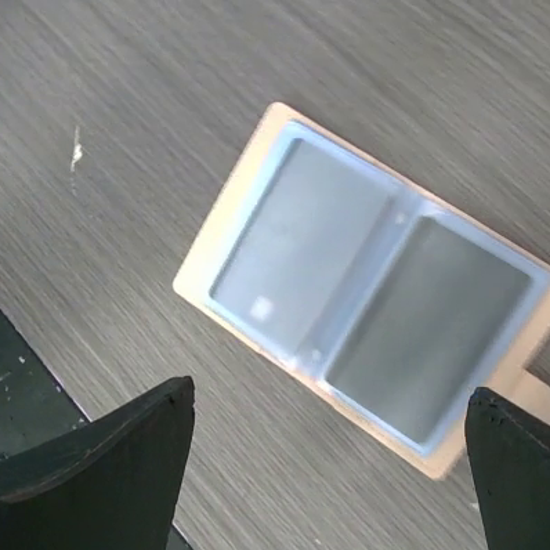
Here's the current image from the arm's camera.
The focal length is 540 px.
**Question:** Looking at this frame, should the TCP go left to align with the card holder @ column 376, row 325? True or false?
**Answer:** false

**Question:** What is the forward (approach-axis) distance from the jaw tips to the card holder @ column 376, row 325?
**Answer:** about 3.0in

